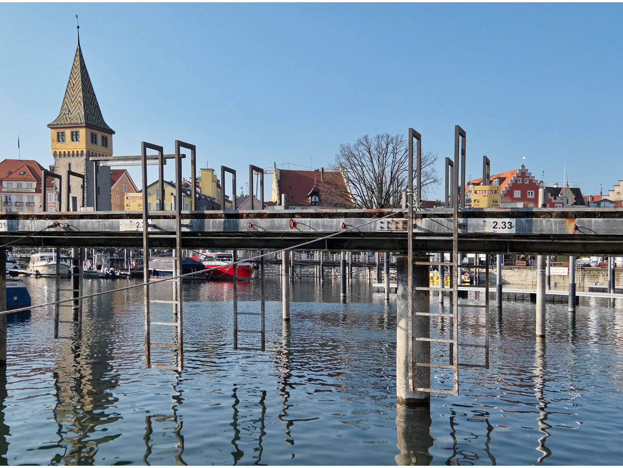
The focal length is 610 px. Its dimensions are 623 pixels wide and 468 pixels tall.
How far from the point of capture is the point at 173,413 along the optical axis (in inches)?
625

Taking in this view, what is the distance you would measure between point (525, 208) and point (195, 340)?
60.2 feet

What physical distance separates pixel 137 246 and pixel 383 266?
57.1 m

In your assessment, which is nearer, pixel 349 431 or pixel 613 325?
pixel 349 431

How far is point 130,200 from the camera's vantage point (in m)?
17.8

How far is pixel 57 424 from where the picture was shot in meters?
14.9

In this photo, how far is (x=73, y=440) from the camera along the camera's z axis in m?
13.8

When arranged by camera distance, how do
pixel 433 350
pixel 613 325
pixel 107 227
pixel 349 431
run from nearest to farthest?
1. pixel 349 431
2. pixel 107 227
3. pixel 433 350
4. pixel 613 325

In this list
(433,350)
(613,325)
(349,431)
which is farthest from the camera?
(613,325)

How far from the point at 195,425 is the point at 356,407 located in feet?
14.2

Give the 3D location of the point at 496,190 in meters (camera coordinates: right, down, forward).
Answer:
(4.45, -1.05, 14.90)

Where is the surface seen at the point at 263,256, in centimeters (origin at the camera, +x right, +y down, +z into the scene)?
(-139, 65, 1754)

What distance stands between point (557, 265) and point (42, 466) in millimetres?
58998

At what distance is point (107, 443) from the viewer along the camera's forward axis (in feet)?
44.4

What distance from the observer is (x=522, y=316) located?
38523 millimetres

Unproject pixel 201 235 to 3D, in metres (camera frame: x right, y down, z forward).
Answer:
(-3.11, 0.04, 17.22)

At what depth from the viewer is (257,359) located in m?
23.3

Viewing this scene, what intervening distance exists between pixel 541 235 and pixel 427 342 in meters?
3.78

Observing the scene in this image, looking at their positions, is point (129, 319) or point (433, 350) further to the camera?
point (129, 319)

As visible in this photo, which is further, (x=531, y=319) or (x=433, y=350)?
(x=531, y=319)

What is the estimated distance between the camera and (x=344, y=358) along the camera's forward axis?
78.1 ft

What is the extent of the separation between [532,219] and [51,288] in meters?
54.9

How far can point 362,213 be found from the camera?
1514cm
